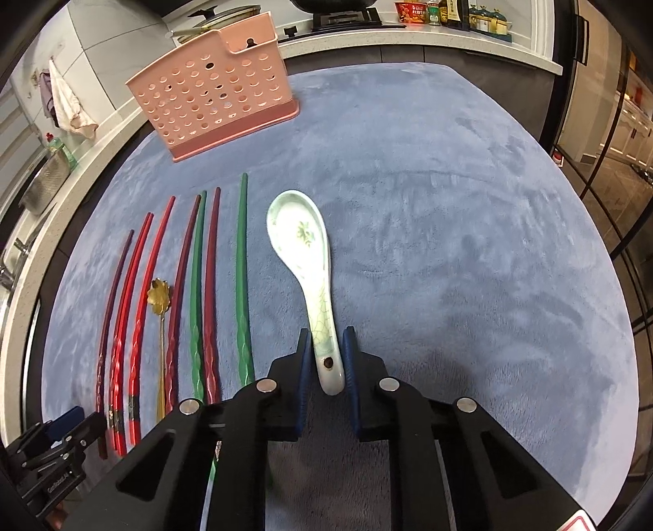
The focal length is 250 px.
1. Check the photo: how much farther is pixel x=184, y=286 than pixel x=455, y=295? (Unit: cm) No need to be exact. Digits only.
4
2. Give me the depth of pixel x=207, y=295. (Unit: cm) No need to be exact. Digits only.
16
3. Give me the depth of pixel x=323, y=181. (Unit: cm) No need to be exact. Digits only.
19
